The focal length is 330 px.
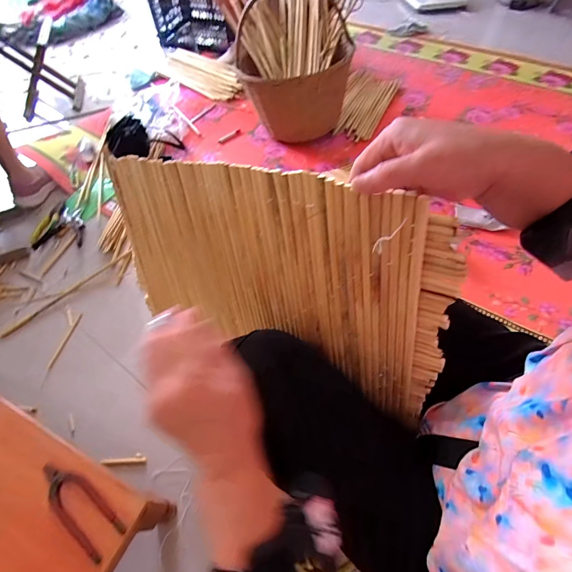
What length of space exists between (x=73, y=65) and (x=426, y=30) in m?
1.668

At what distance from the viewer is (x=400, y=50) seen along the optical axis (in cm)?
147.0

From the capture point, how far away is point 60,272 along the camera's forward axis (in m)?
0.939

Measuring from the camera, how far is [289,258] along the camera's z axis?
37.3 cm

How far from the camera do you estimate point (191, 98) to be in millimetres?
1334

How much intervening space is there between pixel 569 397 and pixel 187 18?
1932 mm

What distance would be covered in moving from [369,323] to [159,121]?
123.2 centimetres

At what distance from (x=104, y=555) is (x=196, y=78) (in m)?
1.614

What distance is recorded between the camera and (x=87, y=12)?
1.731 meters

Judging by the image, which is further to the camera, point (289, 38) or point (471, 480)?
point (289, 38)

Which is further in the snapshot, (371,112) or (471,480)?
(371,112)

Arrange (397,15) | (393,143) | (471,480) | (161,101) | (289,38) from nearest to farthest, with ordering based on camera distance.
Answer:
(393,143) → (471,480) → (289,38) → (161,101) → (397,15)

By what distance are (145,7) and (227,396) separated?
2466mm

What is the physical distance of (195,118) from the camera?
4.217ft

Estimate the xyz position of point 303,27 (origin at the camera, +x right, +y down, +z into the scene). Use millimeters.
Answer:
(60, -877, 1115)

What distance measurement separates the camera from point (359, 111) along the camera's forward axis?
1367 millimetres

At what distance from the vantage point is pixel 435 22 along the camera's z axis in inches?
60.27

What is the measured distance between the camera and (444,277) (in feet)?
0.928

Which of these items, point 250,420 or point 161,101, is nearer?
point 250,420

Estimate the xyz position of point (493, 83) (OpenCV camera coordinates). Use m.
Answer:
(0.867, -0.847, 1.375)

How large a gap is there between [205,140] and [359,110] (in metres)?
0.649

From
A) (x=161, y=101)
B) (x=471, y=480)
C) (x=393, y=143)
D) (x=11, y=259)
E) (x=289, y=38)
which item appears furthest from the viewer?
(x=161, y=101)

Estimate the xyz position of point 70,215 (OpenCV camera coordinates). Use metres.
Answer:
(-0.684, -0.224, 1.045)
